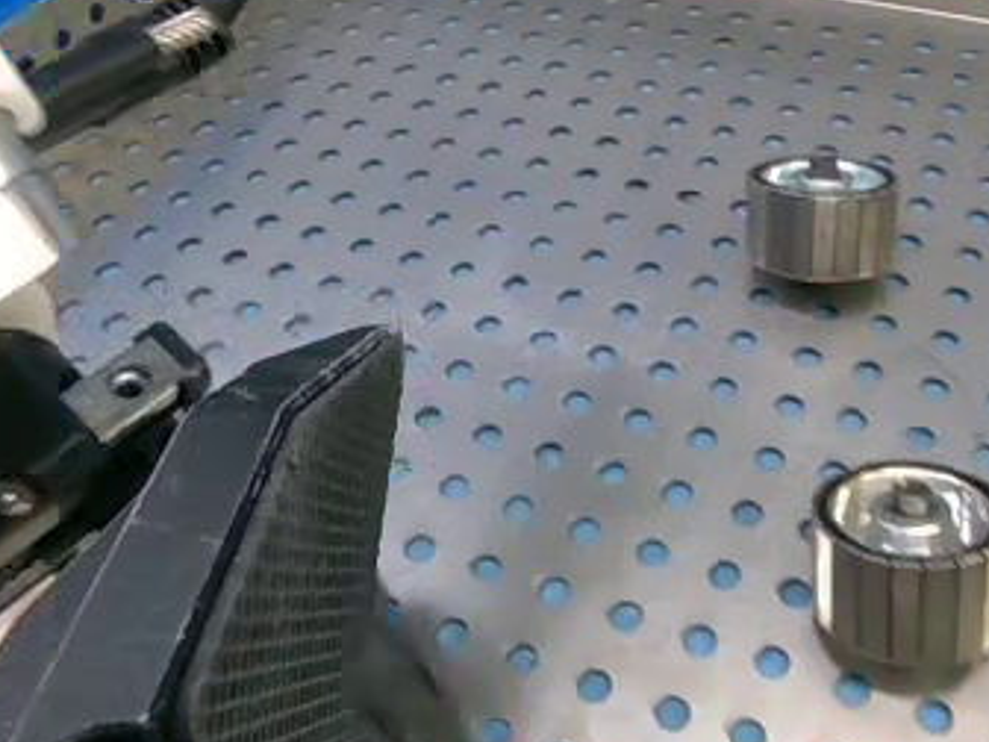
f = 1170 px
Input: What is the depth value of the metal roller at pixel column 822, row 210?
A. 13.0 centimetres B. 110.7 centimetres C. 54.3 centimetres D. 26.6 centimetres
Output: D
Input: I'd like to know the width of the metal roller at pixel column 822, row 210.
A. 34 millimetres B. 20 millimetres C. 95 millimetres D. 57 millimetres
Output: A
